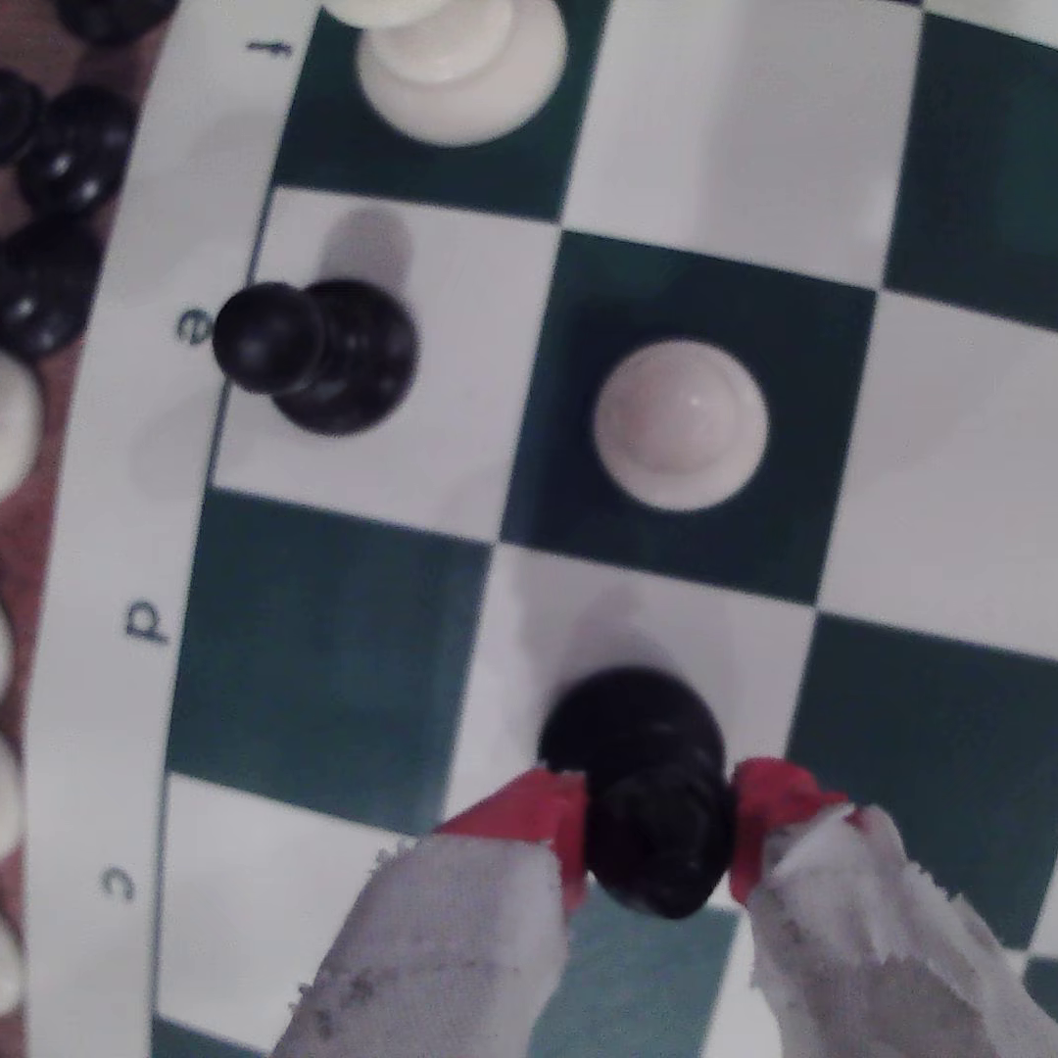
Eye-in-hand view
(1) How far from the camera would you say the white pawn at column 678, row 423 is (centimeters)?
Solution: About 12.8 cm.
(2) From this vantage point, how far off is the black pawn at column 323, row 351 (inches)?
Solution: About 4.5 in.
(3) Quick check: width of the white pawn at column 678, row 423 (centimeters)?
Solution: About 1.9 cm.
